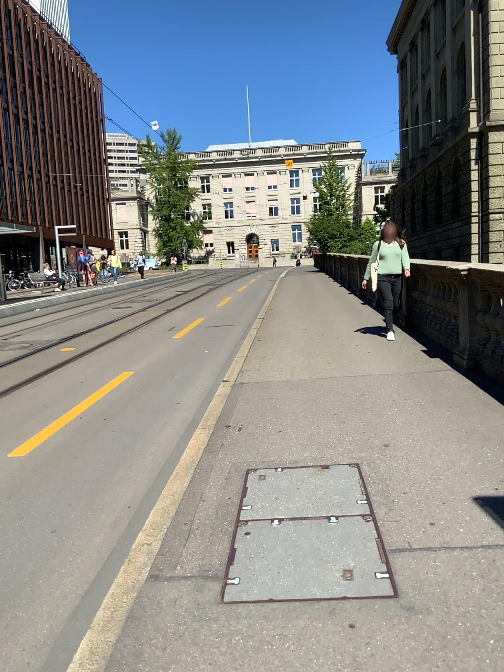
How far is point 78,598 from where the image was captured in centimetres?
251

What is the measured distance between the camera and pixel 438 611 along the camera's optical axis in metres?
2.10

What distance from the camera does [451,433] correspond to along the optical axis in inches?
159

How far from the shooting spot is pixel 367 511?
2914mm

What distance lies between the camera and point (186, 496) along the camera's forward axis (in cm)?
340

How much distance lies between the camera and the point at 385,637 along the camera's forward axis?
199 centimetres

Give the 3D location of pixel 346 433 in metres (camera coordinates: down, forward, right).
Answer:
(0.74, 4.17, 0.70)

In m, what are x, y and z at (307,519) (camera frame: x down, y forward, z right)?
(0.96, 2.89, 0.28)

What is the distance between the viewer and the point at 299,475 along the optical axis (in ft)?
11.3

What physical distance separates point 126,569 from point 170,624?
523mm

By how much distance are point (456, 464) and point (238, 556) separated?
1.58 meters

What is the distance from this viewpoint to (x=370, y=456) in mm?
3670

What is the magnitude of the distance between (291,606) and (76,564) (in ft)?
4.00

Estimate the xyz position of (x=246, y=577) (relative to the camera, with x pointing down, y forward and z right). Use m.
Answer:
(1.05, 2.42, -0.03)

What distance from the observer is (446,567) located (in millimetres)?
2369
